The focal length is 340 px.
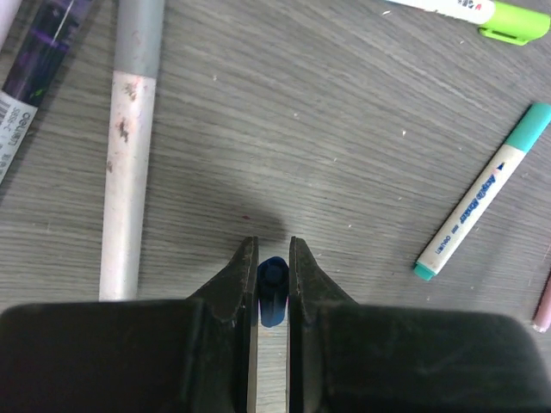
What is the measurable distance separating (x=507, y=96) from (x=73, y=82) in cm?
21.0

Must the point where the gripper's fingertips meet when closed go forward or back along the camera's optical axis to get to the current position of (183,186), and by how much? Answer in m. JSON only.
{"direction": "back", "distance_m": 0.020}

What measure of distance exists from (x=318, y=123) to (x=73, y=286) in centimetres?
11.6

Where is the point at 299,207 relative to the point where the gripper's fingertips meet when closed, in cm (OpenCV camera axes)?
(1.3, -1.7, 0.6)

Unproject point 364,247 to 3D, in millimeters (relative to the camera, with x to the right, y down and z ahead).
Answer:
(48, 21, 182)

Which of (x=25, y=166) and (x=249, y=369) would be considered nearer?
(x=249, y=369)

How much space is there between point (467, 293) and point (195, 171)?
220 millimetres

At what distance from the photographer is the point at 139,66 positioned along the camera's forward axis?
0.100m

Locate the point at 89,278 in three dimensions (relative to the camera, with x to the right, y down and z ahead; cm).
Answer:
(-7.0, 2.7, 12.7)

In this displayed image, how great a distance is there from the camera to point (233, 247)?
0.487 ft

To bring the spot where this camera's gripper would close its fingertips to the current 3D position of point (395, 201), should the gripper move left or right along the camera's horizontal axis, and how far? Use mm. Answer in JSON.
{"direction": "right", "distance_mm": 66}

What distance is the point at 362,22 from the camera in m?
0.136

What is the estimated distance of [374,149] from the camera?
161 millimetres

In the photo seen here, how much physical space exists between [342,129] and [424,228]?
0.288 feet

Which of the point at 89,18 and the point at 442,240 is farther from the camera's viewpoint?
the point at 442,240

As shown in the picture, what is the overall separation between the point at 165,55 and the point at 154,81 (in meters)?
0.011

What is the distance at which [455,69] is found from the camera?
0.164 meters

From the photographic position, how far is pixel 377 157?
0.537ft

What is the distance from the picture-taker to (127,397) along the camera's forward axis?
30 millimetres

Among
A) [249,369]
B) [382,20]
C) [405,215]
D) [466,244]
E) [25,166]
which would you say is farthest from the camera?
[466,244]

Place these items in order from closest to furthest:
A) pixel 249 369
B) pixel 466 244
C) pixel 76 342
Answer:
pixel 76 342
pixel 249 369
pixel 466 244

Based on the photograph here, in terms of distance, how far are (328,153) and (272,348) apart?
0.351ft

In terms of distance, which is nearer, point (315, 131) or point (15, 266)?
point (15, 266)

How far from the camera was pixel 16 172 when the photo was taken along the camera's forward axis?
105 millimetres

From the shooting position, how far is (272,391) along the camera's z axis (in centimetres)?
19.4

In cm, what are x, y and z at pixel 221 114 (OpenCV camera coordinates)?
(-2.0, -3.5, 12.6)

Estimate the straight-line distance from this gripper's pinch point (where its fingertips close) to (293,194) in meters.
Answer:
0.025
